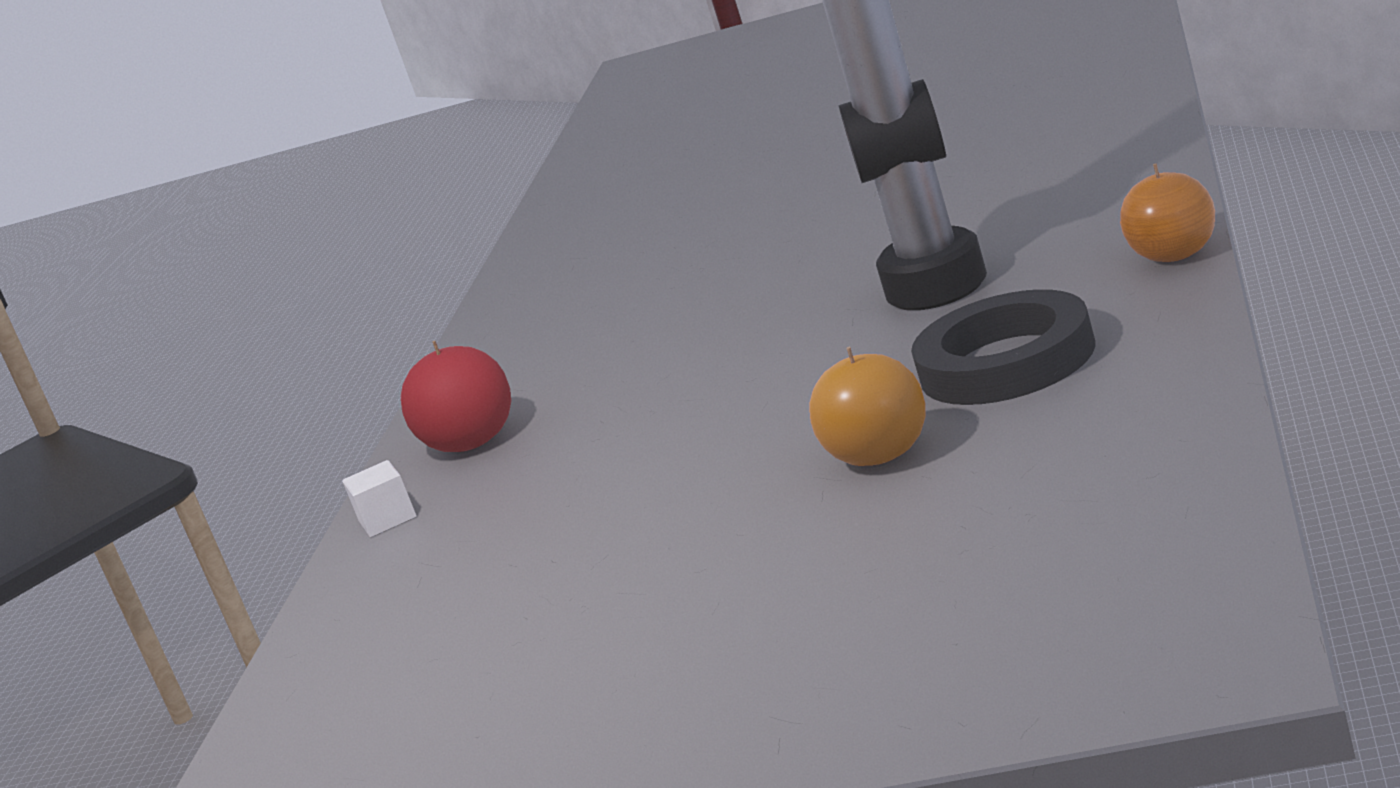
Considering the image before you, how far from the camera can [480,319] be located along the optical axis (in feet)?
6.00

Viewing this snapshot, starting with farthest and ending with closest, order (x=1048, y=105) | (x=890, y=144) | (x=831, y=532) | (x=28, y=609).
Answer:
(x=28, y=609)
(x=1048, y=105)
(x=890, y=144)
(x=831, y=532)

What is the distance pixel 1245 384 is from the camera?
4.258 feet

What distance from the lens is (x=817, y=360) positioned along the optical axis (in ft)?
5.02

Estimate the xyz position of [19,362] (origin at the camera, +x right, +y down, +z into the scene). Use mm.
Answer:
(-882, -41, 2860)

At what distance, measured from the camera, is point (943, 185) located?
177.9cm

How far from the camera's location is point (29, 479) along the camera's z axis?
2.76 metres

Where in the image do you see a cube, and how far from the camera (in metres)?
(379, 498), 1.481 metres

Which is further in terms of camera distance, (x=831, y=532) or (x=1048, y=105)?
(x=1048, y=105)

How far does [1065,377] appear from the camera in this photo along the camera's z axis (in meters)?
1.38

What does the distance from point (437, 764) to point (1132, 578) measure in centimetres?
38.1

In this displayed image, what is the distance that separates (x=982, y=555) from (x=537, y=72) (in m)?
4.54

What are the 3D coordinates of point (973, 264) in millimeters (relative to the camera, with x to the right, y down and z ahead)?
(192, -91, 1548)

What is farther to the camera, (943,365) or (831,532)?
(943,365)

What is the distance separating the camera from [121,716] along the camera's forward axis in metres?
3.15

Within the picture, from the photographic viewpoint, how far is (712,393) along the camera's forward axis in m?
1.53

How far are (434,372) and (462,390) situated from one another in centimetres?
2.5

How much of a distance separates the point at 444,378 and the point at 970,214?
438mm
